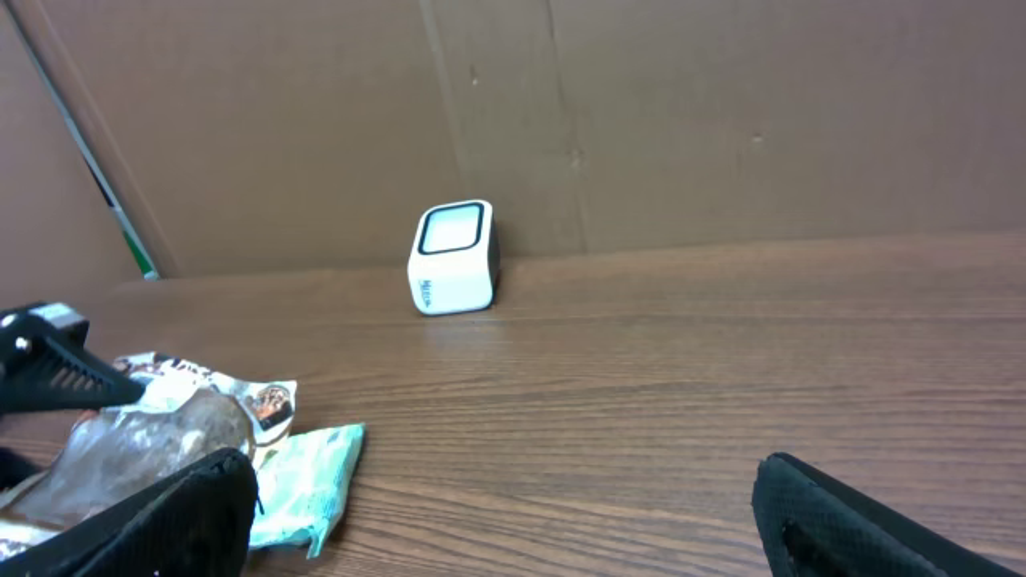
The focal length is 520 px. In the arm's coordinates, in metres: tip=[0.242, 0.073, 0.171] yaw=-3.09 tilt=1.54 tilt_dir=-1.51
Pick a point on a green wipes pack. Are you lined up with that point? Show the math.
Green wipes pack: at (305, 473)
Where the gripper would land, going straight down: below the picture
Offset right in the picture ~ -0.162 m
Offset up in the picture ~ 0.171 m
Picture right, in the arm's axes = (cos(yaw), sin(yaw)) = (cos(-3.09), sin(-3.09)) = (-0.999, -0.052)
Picture up, in the arm's axes = (-sin(yaw), cos(yaw)) = (0.052, -0.999)
Move = offset right * picture right + offset up * picture up = -0.162 * (-0.999, -0.052) + 0.171 * (0.052, -0.999) = (0.171, -0.162) m
Goal = tip + move = (0.242, 0.073) + (0.171, -0.162) = (0.413, -0.089) m
Length of the move = sqrt(0.171**2 + (-0.162)**2) = 0.236 m
Lined up (within 0.02 m)? 0.236 >= 0.02, so no
